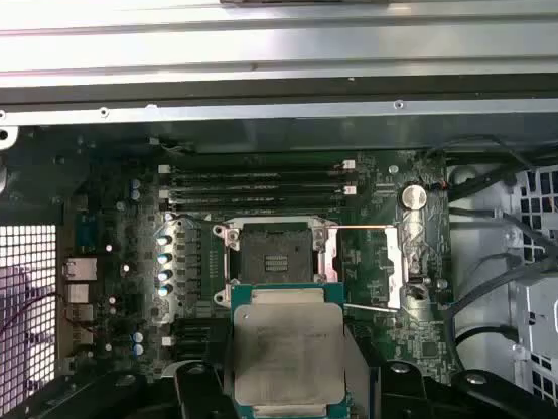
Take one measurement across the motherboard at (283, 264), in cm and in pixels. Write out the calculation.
Actual size ≈ 30.2 cm
Edge pixels: (65, 262), (451, 266)
Apparent size = √((451 - 65)² + (266 - 262)²) = 386 px
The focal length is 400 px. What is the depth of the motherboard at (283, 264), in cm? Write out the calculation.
Depth = focal length · actual size / apparent size = 400 · 30.2 / 386 = 31.3 cm
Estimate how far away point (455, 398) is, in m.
0.103
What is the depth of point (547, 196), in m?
0.300
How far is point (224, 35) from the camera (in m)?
0.368
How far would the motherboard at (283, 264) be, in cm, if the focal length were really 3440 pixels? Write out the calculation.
Depth = focal length · actual size / apparent size = 3440 · 30.2 / 386 = 269.1 cm
